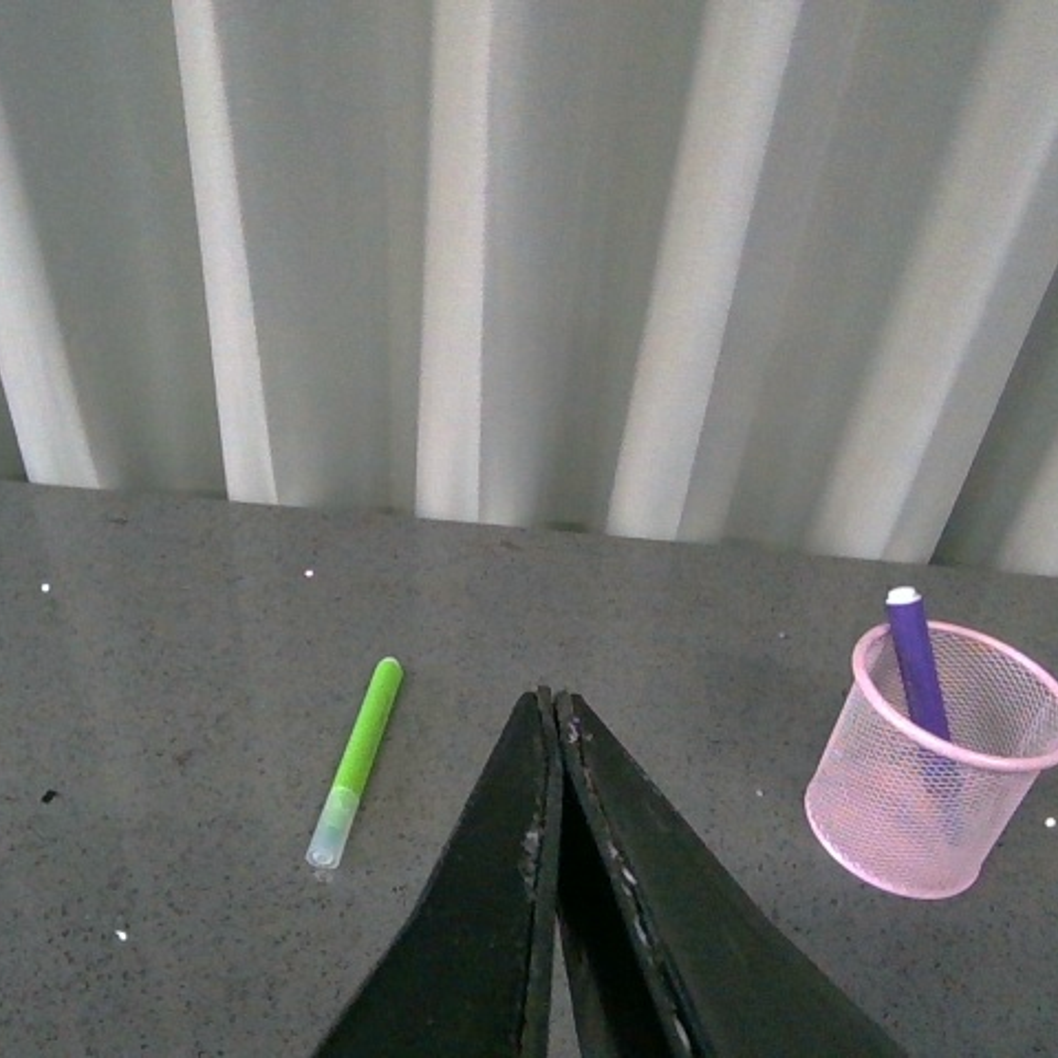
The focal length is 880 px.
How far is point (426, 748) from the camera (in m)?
0.461
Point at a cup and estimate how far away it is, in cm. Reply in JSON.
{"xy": [942, 757], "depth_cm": 35.1}
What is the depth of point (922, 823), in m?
0.373
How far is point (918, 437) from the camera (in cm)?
58.7
